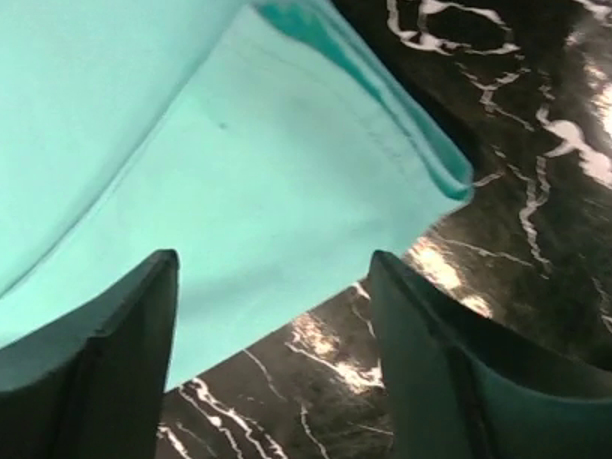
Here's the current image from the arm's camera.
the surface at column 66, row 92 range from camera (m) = 0.25
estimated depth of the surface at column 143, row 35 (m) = 0.23
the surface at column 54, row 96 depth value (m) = 0.26
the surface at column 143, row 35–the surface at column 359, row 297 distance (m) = 0.14
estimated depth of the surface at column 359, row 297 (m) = 0.26
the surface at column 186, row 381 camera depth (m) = 0.32
